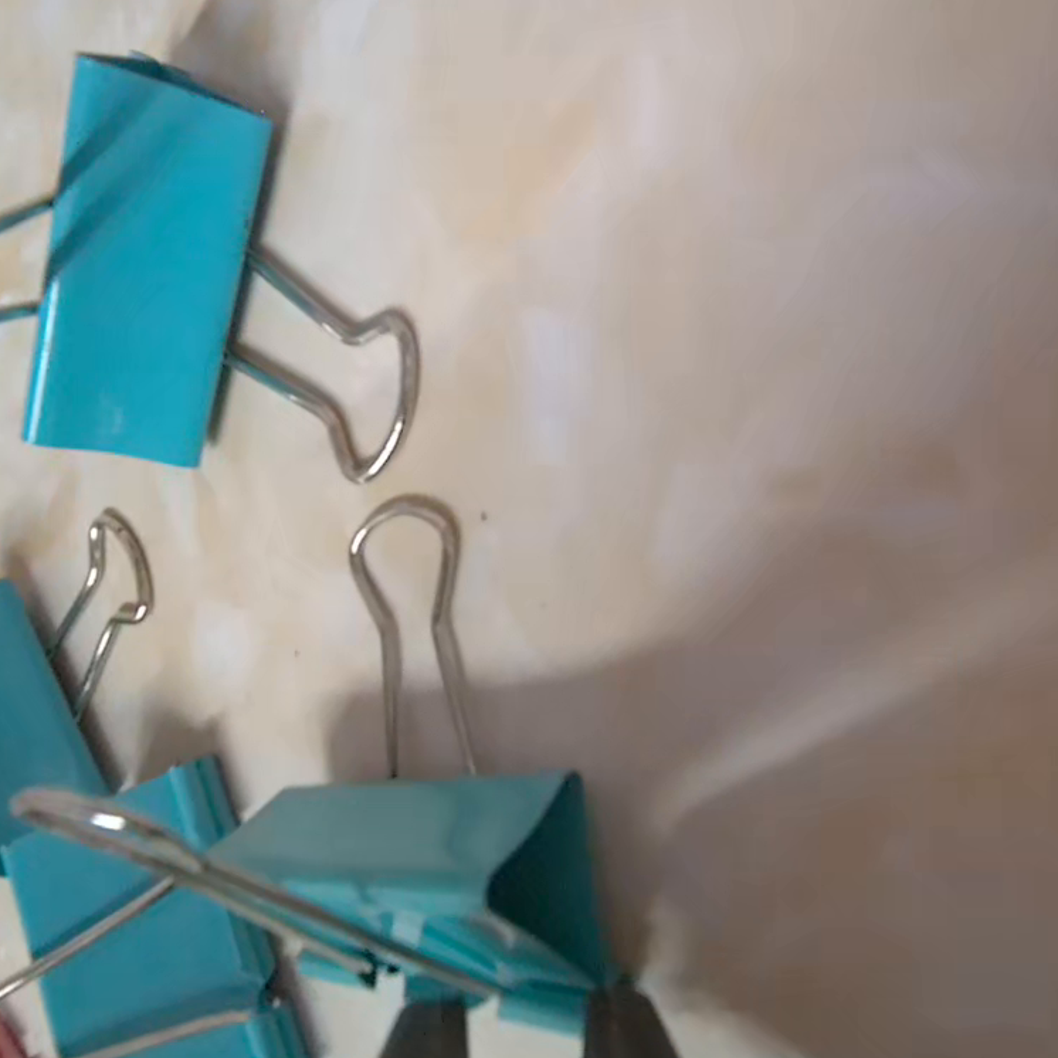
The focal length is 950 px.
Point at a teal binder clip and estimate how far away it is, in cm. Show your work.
Location: (158, 192)
Edges: (119, 453), (172, 69)
Apparent span = √((172 − 119)² + (453 − 69)²) = 388 px
True span ≈ 5.1 cm
Depth = focal length × true span ÷ apparent span = 950 × 5.1 ÷ 388 = 12.5 cm
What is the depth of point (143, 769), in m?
0.172
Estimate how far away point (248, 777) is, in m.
0.153
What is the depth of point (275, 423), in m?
0.144
